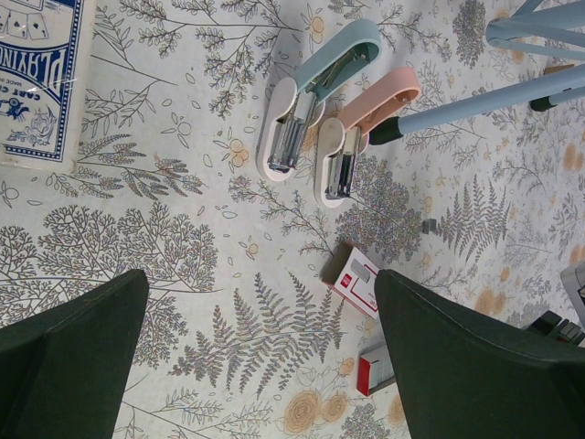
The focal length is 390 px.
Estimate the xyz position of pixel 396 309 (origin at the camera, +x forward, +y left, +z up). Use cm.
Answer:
(12.9, -3.3, -2.9)

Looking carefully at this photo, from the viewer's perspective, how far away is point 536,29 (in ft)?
1.033

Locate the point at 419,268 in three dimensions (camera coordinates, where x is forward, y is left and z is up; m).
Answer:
(0.404, -0.127, -0.049)

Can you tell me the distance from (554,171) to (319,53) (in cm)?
47.8

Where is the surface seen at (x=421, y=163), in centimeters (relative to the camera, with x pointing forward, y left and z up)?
(37.8, -12.1, 5.3)

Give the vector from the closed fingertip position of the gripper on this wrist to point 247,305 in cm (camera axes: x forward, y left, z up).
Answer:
(13.2, 2.2, -4.2)

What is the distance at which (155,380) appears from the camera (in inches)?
9.72

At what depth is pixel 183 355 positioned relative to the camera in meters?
0.255

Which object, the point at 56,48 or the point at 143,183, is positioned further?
the point at 143,183

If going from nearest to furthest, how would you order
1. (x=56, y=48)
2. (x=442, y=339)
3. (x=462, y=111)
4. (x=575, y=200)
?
(x=442, y=339) → (x=56, y=48) → (x=462, y=111) → (x=575, y=200)

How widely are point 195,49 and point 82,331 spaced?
18.6 centimetres

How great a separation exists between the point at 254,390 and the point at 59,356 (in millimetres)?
240

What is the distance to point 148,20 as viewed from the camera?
8.25 inches

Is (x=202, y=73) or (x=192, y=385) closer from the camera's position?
(x=202, y=73)

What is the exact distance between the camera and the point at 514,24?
34.2 cm

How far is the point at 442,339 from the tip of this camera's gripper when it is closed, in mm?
71

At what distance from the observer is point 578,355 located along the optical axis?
0.222 feet

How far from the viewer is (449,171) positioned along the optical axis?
408 mm

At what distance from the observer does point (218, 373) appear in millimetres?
276

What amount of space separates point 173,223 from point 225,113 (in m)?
0.076

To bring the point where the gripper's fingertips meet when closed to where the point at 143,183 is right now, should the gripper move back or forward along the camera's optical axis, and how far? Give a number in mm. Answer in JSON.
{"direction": "forward", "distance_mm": 73}

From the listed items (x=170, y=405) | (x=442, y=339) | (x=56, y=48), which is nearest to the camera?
(x=442, y=339)

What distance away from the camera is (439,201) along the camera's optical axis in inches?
15.95

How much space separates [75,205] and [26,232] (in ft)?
0.087

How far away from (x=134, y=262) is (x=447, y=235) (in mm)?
324

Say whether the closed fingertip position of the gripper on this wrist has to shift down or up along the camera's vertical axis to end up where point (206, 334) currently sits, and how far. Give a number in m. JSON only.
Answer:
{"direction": "down", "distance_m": 0.058}

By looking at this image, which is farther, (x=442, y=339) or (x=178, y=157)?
(x=178, y=157)
